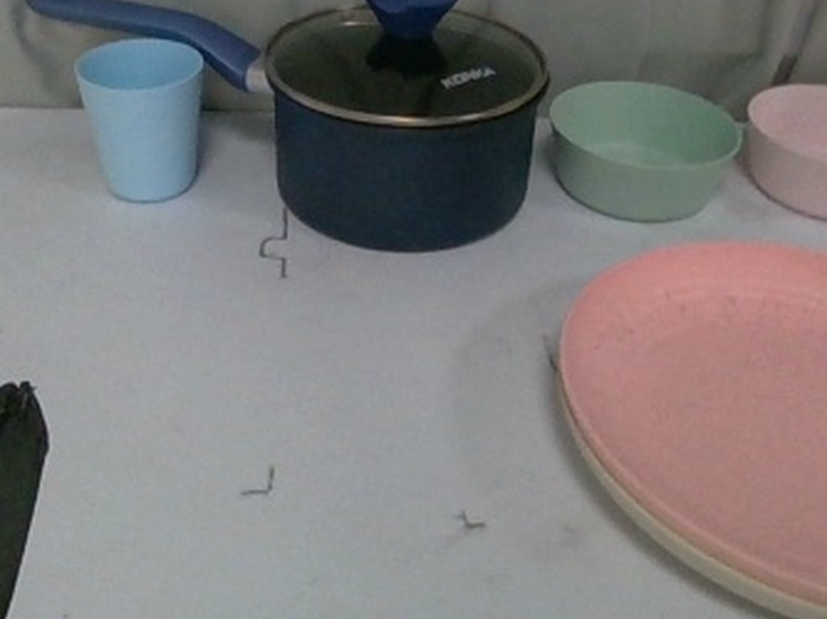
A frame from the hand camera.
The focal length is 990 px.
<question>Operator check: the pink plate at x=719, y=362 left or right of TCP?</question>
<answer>Right.</answer>
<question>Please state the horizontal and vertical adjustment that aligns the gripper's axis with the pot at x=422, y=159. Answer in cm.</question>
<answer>3.8 centimeters right; 18.7 centimeters down.</answer>
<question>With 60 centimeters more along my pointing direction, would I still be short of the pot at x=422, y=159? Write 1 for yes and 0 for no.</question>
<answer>0</answer>
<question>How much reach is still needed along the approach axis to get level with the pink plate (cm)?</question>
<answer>29.8 centimeters.</answer>
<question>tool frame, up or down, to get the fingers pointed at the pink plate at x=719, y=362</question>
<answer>Down.</answer>
